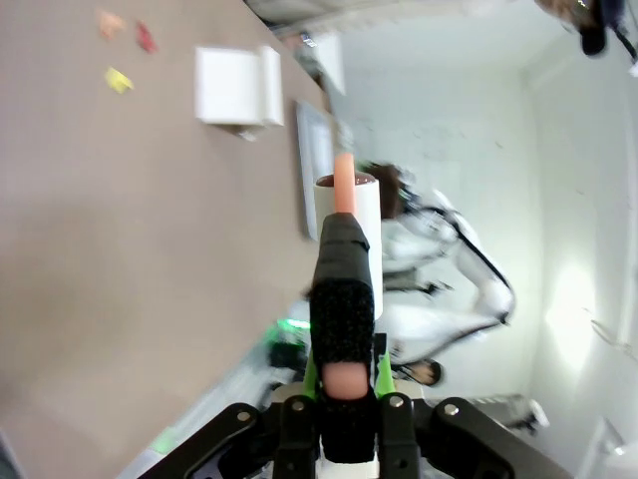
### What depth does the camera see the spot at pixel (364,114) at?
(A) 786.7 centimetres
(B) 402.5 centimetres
B

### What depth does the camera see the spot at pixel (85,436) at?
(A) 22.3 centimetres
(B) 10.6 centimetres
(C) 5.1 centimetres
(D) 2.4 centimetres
A

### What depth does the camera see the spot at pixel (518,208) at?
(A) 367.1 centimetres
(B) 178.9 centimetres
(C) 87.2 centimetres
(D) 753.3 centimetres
A

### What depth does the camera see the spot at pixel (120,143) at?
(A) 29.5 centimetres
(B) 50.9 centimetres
A

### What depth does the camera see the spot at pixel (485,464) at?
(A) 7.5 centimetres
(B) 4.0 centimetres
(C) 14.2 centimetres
A

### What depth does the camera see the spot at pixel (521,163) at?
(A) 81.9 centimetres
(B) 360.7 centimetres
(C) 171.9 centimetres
B

